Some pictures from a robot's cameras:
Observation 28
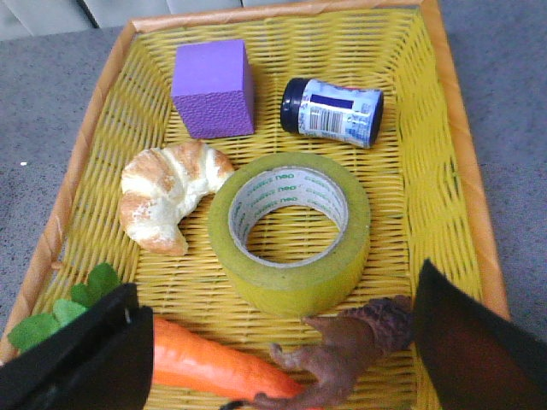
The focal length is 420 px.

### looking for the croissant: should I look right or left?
left

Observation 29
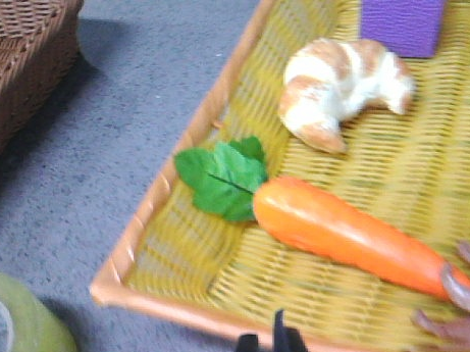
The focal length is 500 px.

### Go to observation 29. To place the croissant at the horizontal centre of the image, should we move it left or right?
left

